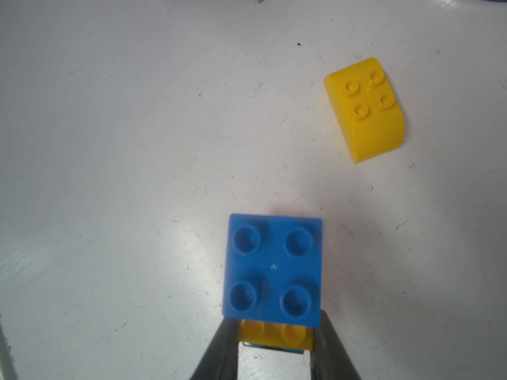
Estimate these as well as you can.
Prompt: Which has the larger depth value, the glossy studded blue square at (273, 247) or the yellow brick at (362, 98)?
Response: yellow brick

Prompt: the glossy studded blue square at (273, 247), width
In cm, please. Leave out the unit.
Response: 3.1

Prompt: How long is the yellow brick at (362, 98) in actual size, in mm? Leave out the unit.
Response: 55

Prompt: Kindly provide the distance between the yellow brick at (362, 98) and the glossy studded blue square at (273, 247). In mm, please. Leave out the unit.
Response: 112

